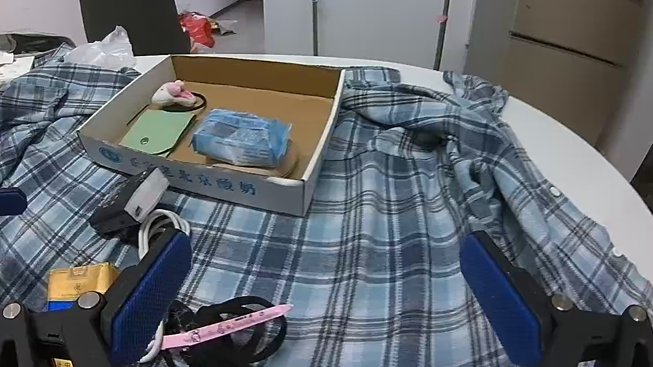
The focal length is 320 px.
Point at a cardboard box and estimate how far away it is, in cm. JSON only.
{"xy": [299, 95], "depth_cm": 38.7}
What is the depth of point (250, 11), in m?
3.52
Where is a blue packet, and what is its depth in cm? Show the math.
Pixel: (249, 140)
Opposite edges: (196, 129), (287, 148)
Apparent size = √((287 - 196)² + (148 - 129)²) = 93 px
Real size ≈ 7.7 cm
Distance = focal length · real size / apparent size = 320 · 7.7 / 93 = 26.5 cm
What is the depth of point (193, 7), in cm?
285.2
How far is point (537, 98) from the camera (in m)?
0.90
